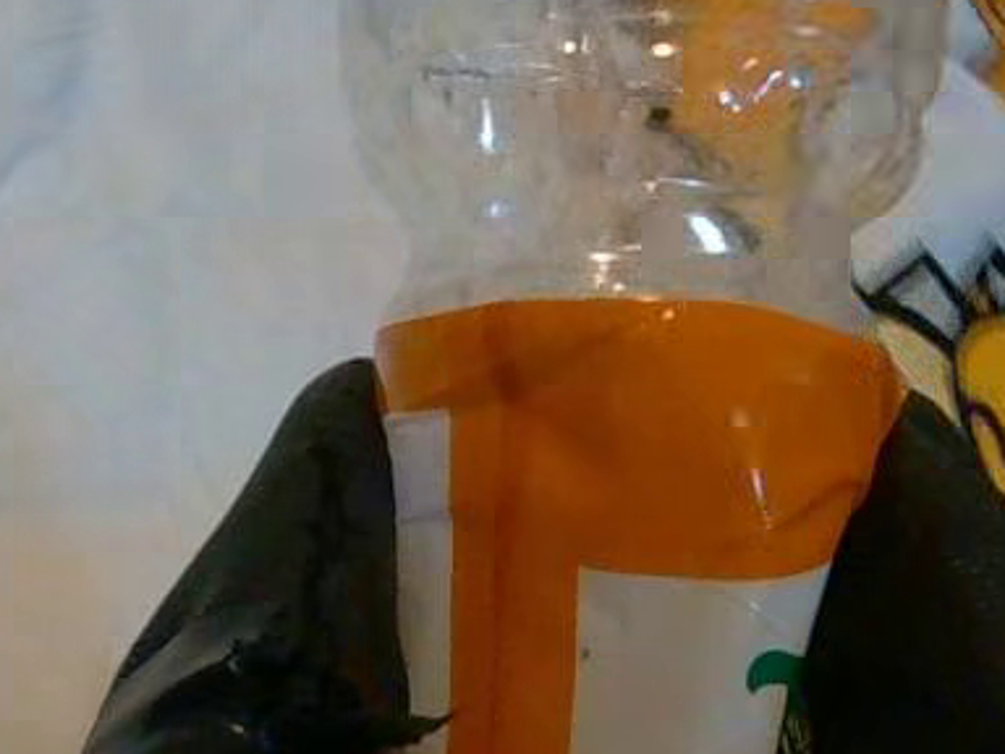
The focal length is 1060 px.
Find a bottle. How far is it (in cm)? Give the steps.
Position in the image: (564, 30)
Endpoints: (380, 341), (870, 341)
Span in pixels = 870 - 380 = 490 px
Real span ≈ 3.5 cm
Depth = focal length × real span / span in pixels = 1060 × 3.5 / 490 = 7.6 cm
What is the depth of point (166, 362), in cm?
24.5
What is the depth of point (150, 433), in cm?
23.3
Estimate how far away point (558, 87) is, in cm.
8.2
